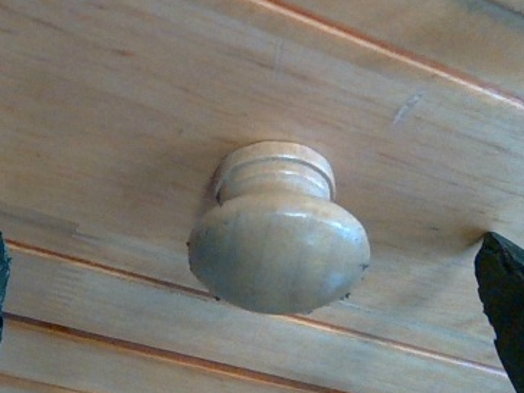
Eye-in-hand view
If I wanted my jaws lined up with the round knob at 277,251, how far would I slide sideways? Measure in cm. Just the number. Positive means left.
-0.4
